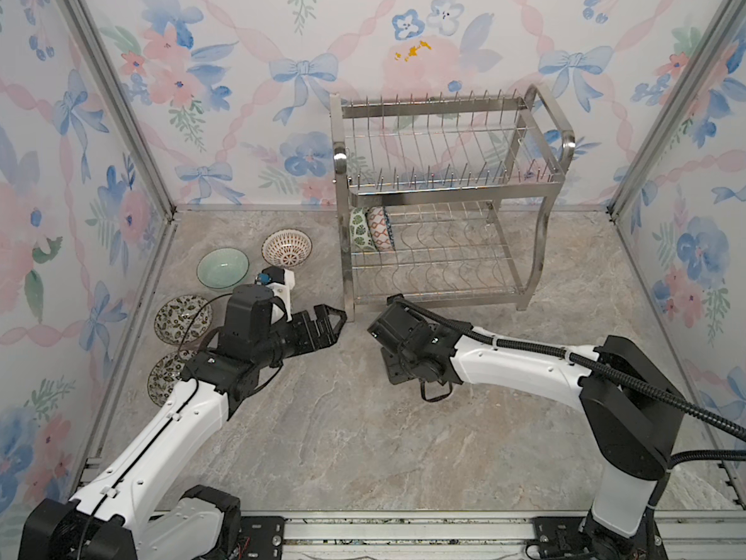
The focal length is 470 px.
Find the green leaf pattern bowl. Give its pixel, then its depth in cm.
(361, 239), 103.4 cm
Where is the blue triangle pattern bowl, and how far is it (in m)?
(376, 217), 1.037 m
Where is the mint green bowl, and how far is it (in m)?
(223, 268), 1.074 m
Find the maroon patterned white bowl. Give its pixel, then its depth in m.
(288, 247), 1.128 m
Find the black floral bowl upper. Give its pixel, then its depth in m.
(181, 319), 1.002 m
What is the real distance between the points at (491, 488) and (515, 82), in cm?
80.3
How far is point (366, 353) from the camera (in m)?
0.97
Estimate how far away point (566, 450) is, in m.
0.85
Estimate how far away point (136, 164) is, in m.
1.11
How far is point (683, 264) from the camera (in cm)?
102.0
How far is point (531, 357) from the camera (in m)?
0.55
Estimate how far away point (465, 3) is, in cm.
88.3
